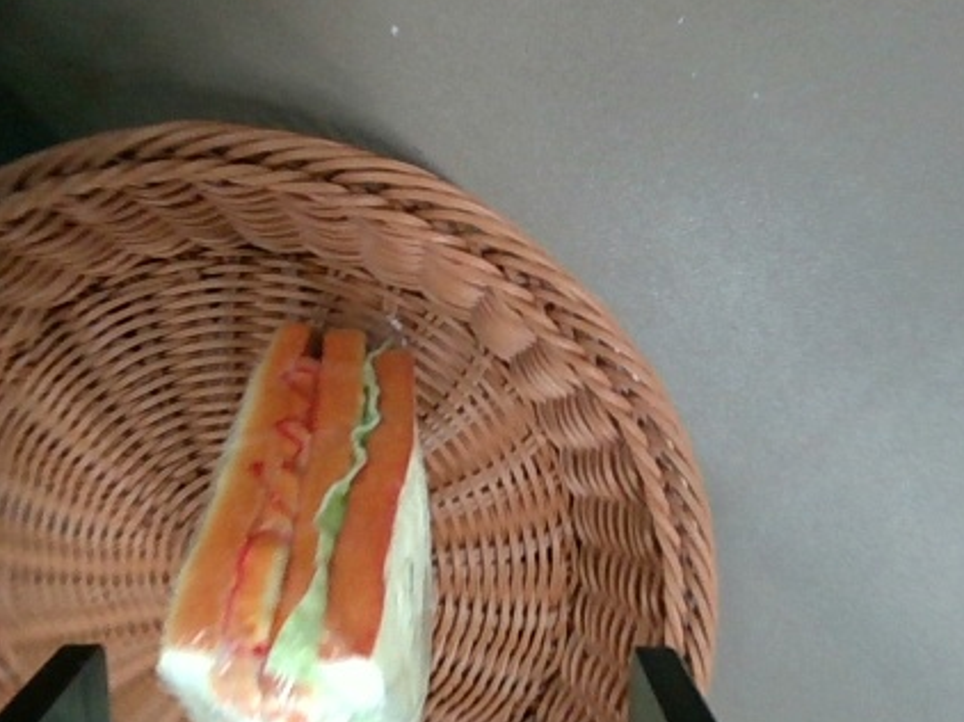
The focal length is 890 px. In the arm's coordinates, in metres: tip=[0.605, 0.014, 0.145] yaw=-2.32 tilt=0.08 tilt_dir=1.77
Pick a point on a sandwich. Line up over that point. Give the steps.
Sandwich: pixel (304, 542)
Spot straight below the gripper: (398, 554)
Offset right in the image ≈ -0.021 m
Offset up in the image ≈ 0.006 m
Image right, in the arm's axes = (cos(yaw), sin(yaw)) = (cos(-2.32), sin(-2.32)) = (-0.681, -0.732)
Image up, in the arm's axes = (-sin(yaw), cos(yaw)) = (0.732, -0.681)
Move = offset right × image right + offset up × image up = -0.021 × (-0.681, -0.732) + 0.006 × (0.732, -0.681) = (0.019, 0.011) m
Target = tip + move = (0.605, 0.014) + (0.019, 0.011) = (0.624, 0.025) m
Length of the move = √(0.019² + 0.011²) = 0.022 m
Lined up before the move (within 0.02 m)? 0.022 ≥ 0.02, so no
